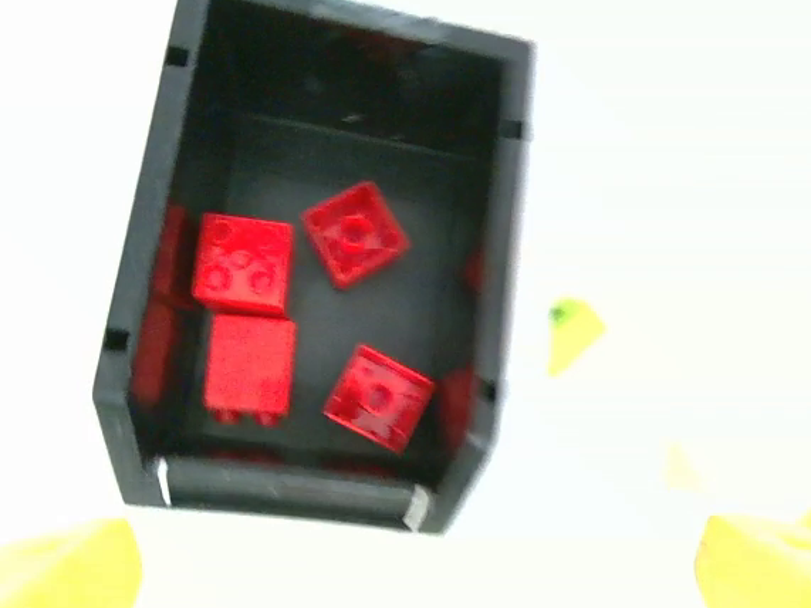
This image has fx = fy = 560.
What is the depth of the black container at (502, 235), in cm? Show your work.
Actual span ~ 11.9 cm
Opposite edges: (125, 239), (511, 278)
Apparent span = sqrt((511 - 125)**2 + (278 - 239)**2) = 388 px
Distance = focal length * actual span / apparent span = 560 * 11.9 / 388 = 17.2 cm
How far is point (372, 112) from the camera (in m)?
0.237
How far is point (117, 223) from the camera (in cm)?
23.8
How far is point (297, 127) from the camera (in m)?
0.253
